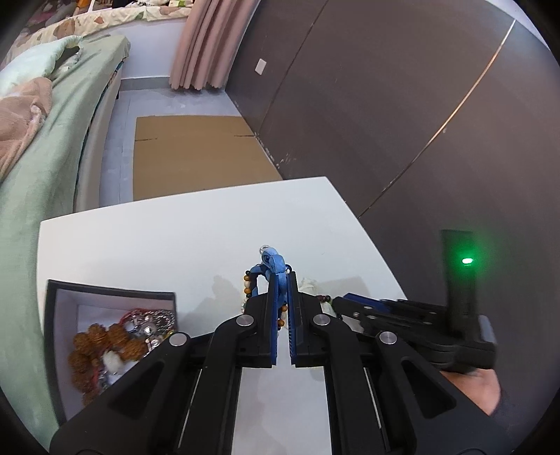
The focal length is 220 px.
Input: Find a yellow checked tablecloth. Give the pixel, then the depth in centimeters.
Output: I'd need a view that shows the yellow checked tablecloth, and this one doesn't.
Input: Which is farther from the spot the photo was taken from, point (198, 310) or point (319, 322)?
Output: Point (198, 310).
Input: How far does the camera sit from point (172, 229)? Use centimeters.
Output: 20.9 cm.
Input: Which one is more distant from the lens: the dark panelled wall at (368, 105) or point (444, 282)?
Output: The dark panelled wall at (368, 105).
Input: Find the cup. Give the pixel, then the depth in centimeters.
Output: I can't tell, because I don't see any cup.
